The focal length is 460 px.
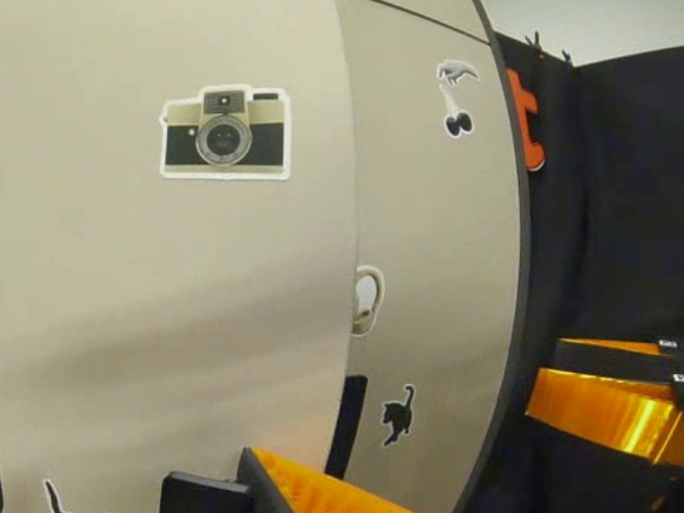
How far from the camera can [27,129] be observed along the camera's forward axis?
0.486ft

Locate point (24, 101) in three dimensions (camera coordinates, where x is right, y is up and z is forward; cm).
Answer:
(-12.8, 8.0, 14.8)

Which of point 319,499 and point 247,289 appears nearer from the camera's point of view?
point 319,499

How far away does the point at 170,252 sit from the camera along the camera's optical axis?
0.494ft

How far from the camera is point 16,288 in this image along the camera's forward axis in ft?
0.481

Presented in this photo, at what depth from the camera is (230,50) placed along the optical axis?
5.99 inches

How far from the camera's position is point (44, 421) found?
0.146 metres

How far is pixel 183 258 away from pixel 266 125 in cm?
6.1

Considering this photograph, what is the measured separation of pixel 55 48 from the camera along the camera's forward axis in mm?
150

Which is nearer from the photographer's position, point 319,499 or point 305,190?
point 319,499

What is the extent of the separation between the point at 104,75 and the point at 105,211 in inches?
2.58

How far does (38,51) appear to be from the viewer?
0.149 m

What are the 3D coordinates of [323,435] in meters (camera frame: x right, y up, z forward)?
(-0.001, -0.069, 0.149)

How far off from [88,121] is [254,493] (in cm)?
16.8

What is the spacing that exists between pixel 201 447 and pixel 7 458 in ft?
0.316

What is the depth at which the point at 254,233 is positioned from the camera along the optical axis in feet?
0.496

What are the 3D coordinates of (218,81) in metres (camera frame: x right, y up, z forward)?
(-0.040, 0.073, 0.152)

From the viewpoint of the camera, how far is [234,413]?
0.150 meters

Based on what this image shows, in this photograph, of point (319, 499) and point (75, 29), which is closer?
point (319, 499)

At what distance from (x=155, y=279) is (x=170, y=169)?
46mm

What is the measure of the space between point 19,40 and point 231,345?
18.3 centimetres
